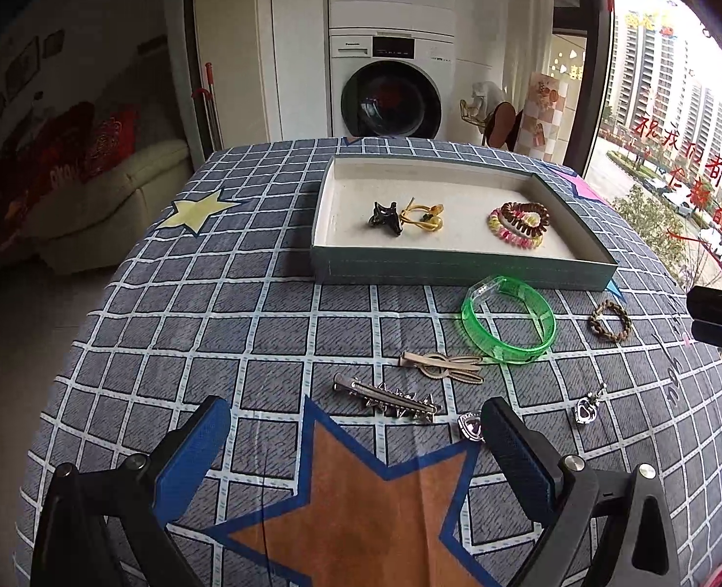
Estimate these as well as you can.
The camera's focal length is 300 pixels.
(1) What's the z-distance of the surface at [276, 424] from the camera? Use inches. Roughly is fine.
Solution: 6 in.
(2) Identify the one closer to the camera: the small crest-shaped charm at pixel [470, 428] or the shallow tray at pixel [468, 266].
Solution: The small crest-shaped charm.
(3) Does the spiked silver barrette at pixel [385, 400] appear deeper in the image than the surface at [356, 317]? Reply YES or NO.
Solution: NO.
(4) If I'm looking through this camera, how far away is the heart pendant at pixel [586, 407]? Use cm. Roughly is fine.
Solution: 15 cm.
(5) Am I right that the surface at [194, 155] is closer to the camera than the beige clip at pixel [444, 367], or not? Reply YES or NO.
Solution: NO.
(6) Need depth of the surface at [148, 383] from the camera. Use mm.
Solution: 165 mm.
